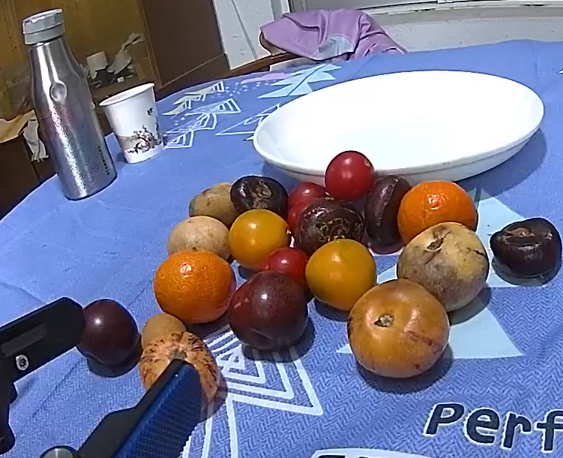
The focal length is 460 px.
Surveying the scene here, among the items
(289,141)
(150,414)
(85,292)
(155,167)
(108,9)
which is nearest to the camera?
(150,414)

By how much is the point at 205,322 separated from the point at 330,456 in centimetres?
13.0

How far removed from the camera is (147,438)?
0.285 feet

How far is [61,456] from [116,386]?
0.593 ft

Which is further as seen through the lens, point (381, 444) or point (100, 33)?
point (100, 33)

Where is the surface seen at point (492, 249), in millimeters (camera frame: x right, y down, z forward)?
(123, 12, 252)

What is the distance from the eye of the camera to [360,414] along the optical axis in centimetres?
18.7

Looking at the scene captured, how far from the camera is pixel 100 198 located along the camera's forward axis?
0.493 m

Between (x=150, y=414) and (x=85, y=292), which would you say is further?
(x=85, y=292)

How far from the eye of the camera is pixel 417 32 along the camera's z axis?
1.401 m

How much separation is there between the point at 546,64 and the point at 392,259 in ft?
1.480

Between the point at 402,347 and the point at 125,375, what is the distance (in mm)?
161

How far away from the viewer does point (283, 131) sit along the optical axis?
17.62 inches

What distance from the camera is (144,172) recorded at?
1.721 feet

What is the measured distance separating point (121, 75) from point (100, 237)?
1.285 metres

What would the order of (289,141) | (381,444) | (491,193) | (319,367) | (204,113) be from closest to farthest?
(381,444) < (319,367) < (491,193) < (289,141) < (204,113)

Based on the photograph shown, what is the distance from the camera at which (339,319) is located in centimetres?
24.3

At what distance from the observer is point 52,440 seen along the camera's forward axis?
0.700 ft

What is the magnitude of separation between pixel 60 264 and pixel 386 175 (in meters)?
0.294

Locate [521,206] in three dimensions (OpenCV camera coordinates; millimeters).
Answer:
(161, -16, 283)

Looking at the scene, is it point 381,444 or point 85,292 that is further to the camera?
point 85,292

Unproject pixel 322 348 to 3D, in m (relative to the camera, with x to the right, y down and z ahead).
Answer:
(0.020, 0.060, 0.229)

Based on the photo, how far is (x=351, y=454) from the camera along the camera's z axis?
15.8 centimetres
